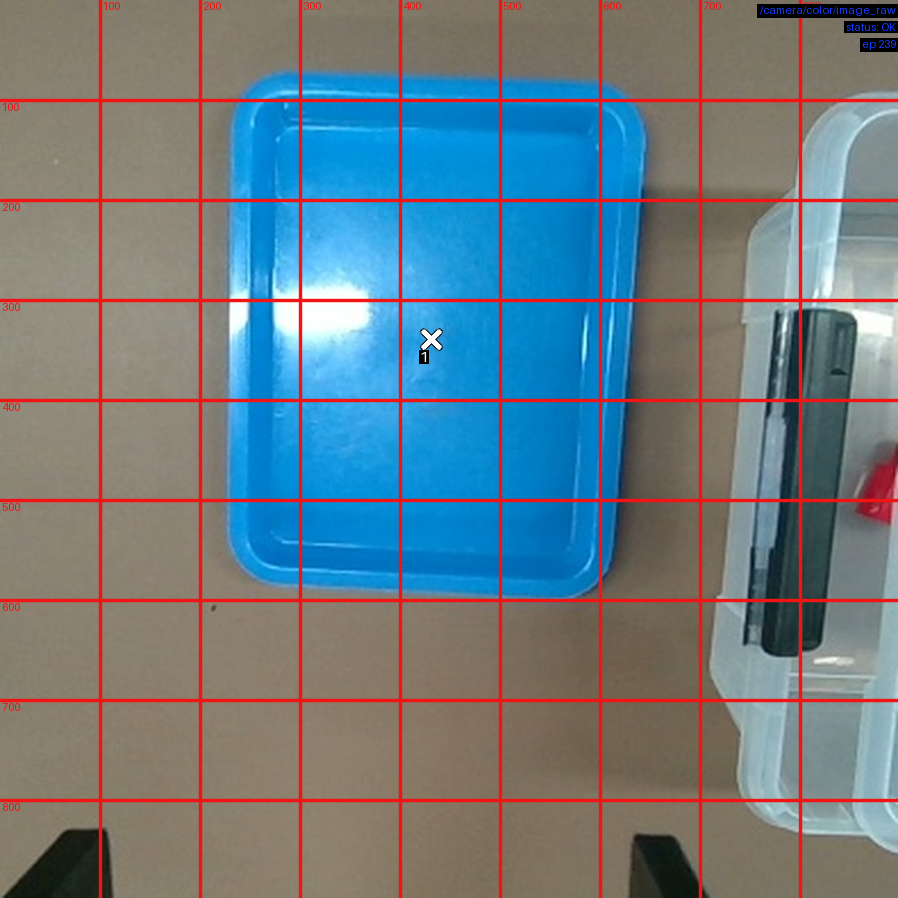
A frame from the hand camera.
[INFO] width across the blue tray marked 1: 267 millimetres.
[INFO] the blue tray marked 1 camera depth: 607 millimetres.
